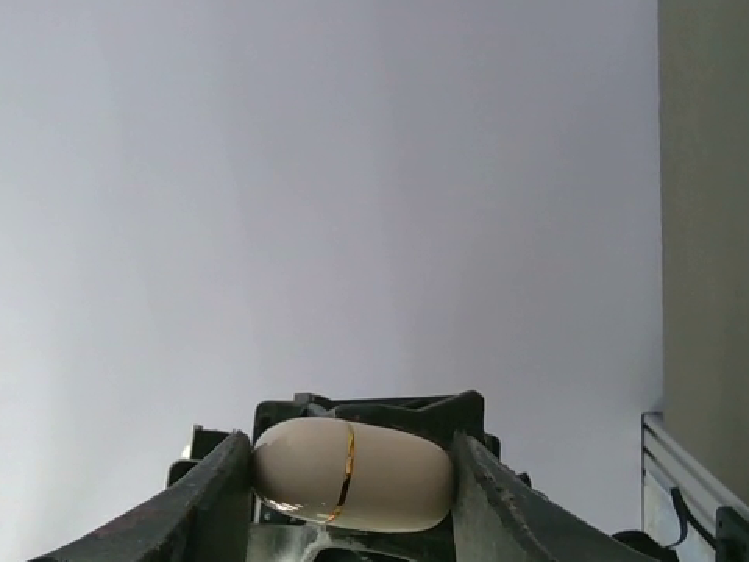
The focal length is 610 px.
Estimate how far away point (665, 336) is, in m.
0.64
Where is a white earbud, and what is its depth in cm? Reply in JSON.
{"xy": [336, 472], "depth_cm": 12.8}
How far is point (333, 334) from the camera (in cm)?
73.0
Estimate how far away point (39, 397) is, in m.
0.78
